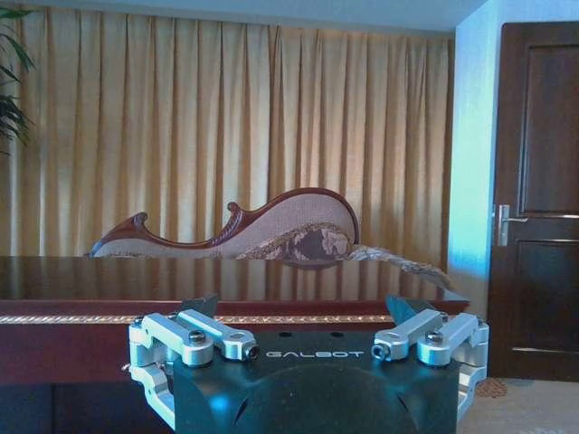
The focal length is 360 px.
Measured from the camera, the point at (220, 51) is 270.1 cm away.
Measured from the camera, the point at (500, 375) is 203.1 cm away.
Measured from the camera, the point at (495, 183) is 203.6 cm away.
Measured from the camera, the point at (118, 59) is 262.0 cm away.
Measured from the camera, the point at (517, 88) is 198.2 cm away.
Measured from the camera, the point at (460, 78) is 244.3 cm away.
